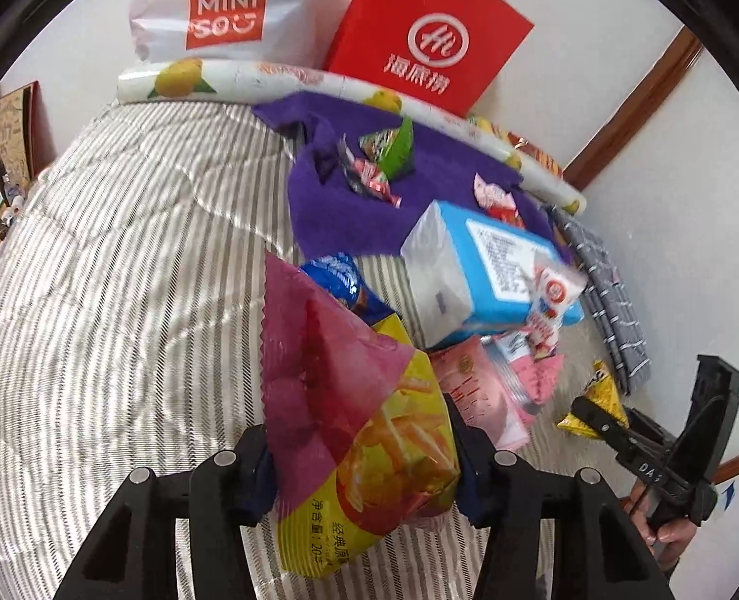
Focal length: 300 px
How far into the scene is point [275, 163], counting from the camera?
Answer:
~9.7 in
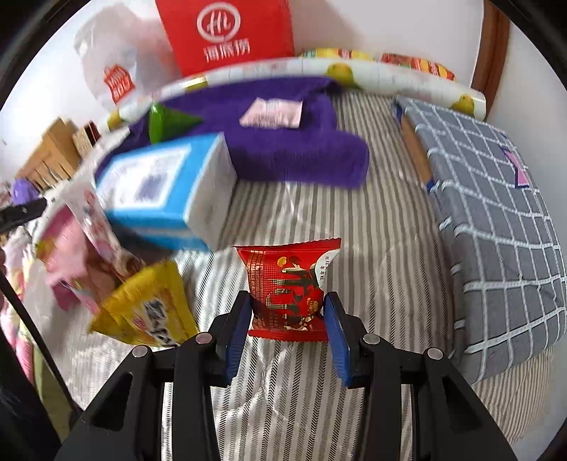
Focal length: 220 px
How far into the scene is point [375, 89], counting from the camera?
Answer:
~10.9 in
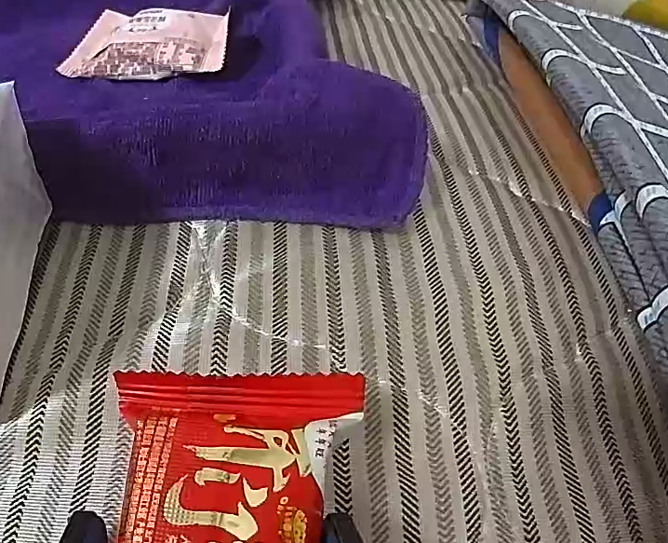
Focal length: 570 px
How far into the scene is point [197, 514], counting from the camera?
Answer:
~3.9 in
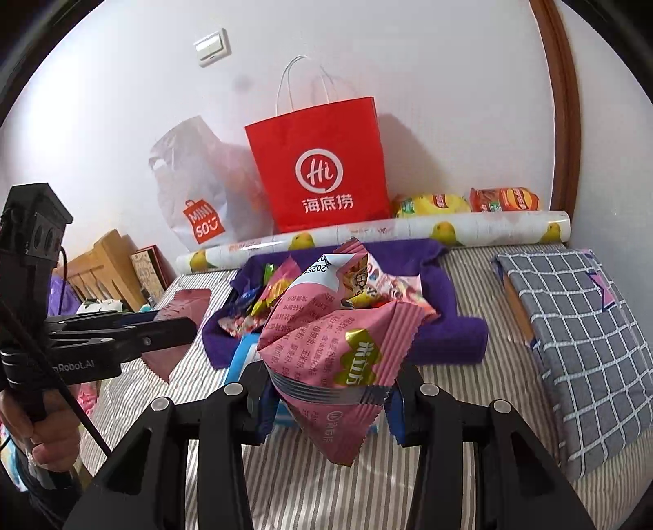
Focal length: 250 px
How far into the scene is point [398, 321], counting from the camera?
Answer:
~2.8 in
